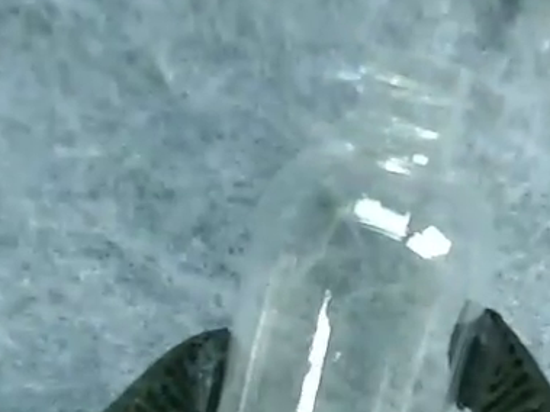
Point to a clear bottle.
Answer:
(375, 202)

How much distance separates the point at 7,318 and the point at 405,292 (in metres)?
0.080

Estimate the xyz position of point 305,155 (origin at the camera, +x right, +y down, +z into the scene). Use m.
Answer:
(0.006, -0.010, 0.129)

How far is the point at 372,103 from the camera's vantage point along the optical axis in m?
0.127

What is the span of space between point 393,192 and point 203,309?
0.046 meters

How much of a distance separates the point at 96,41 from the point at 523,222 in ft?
0.296

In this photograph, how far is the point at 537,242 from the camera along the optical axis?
0.127 m

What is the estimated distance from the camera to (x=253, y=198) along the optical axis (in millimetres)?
132

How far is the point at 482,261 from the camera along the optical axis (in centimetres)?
12.8

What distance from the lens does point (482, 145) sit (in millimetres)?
126

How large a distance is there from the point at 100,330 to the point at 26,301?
1.5 centimetres

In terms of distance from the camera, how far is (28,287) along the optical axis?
0.453 ft

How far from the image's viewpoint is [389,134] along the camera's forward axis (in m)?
0.126

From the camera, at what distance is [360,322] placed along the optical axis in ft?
0.405

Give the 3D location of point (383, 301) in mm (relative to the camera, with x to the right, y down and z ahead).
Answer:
(21, 18, 123)
